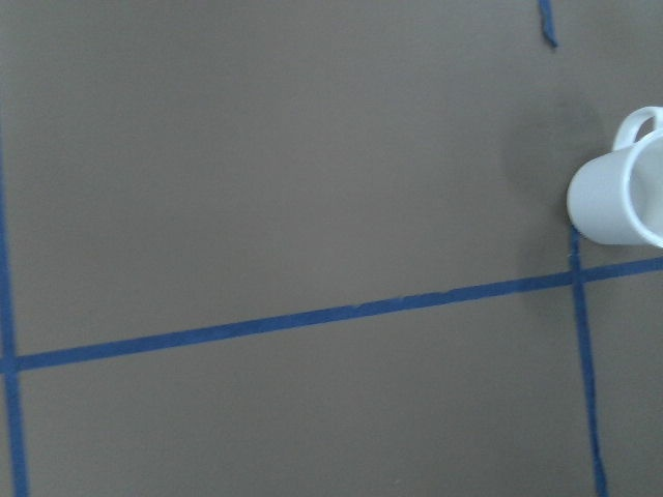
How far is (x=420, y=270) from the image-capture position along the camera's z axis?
1.134ft

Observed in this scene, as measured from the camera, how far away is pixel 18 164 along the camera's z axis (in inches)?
12.38

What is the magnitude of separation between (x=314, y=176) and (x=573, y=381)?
24.4 cm

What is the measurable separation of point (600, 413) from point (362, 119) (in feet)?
0.924

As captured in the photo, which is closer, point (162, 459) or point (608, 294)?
point (162, 459)

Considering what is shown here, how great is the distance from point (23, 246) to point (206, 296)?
11.8 cm

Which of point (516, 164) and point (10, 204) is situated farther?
point (516, 164)

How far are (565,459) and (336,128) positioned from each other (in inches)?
11.65

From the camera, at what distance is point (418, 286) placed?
0.346 m

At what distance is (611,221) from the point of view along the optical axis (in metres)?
0.323

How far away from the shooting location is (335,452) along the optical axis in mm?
336

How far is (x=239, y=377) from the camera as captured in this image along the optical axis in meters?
0.327

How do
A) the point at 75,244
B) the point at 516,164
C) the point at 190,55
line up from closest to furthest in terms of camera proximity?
the point at 75,244, the point at 190,55, the point at 516,164

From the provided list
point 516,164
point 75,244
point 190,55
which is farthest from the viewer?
point 516,164

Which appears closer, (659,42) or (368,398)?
(368,398)

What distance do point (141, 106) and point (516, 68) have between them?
270mm

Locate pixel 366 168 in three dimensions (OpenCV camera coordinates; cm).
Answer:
(2.5, -5.9, 34.2)

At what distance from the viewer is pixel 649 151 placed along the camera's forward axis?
34.5 centimetres

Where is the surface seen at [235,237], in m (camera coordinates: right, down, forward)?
(-0.066, -0.009, 0.329)

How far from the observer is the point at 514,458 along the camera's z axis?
0.352 metres

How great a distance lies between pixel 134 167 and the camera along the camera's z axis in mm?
323

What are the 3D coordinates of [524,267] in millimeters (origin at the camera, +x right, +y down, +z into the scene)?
(143, 13, 355)

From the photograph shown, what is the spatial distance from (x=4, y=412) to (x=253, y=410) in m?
0.157
